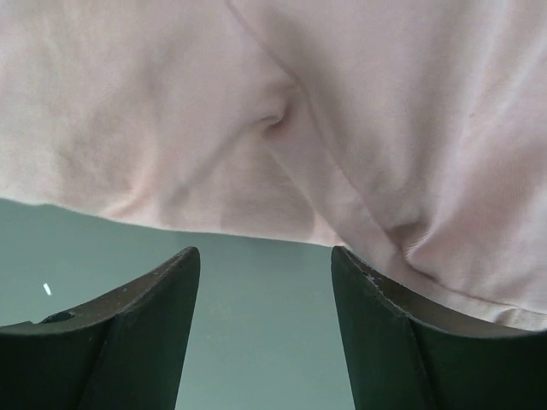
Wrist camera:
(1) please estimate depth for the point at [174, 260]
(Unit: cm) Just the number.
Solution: 12
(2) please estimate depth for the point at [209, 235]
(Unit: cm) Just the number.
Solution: 18
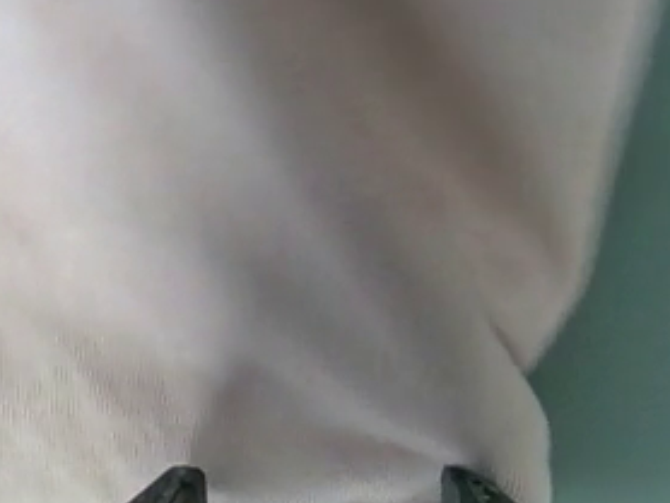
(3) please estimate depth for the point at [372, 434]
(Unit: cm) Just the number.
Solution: 14
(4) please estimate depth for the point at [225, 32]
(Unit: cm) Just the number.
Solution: 12
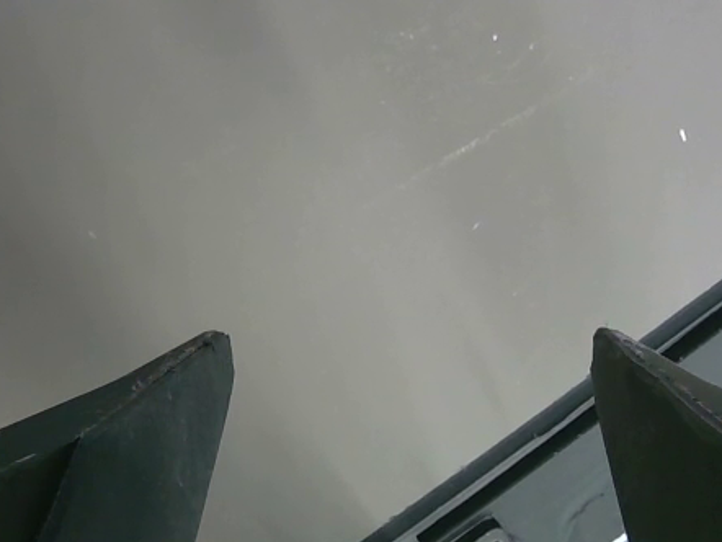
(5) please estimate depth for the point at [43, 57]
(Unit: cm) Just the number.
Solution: 24
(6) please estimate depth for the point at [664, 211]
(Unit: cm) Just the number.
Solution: 38
